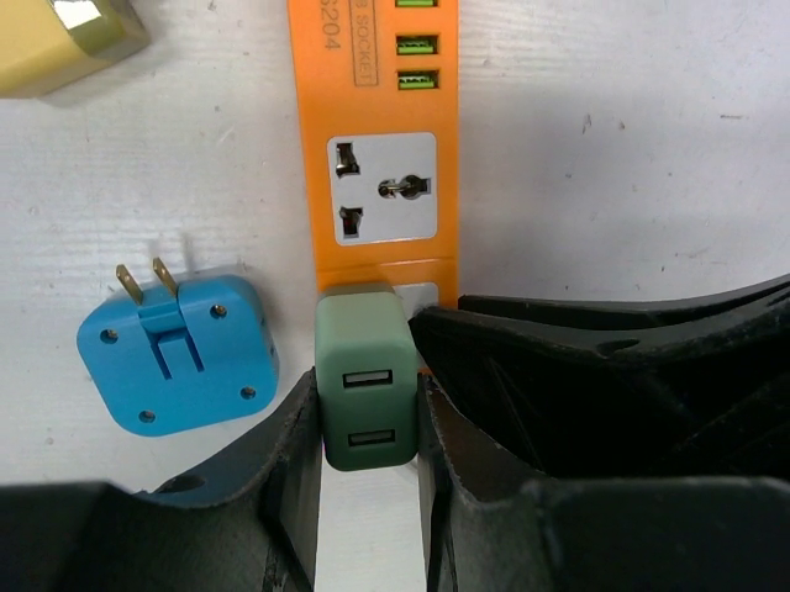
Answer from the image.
**Question:** If the arms must not cross, with one working from the image's left and the other from its right, which object goes to the left arm, the orange power strip seen at 374,61 or the blue plug seen at 179,358?
**Answer:** The blue plug

**Question:** If this photo were mirrored horizontally, which would appear on the right, the orange power strip seen at 374,61 or the blue plug seen at 179,358?
**Answer:** The blue plug

**Question:** From the middle of the image, which direction, left or right, should a sideways sweep go so that it reaches the border having never met the yellow plug seen at 56,42?
**Answer:** Right

**Question:** If the camera pans right, does the yellow plug seen at 56,42 leave the frame earlier or later than whatever is at the centre right now?
**Answer:** Earlier

**Question:** Reading the photo row by row from the bottom, which of the yellow plug seen at 56,42 or the blue plug seen at 179,358 would you reach first?
**Answer:** The blue plug

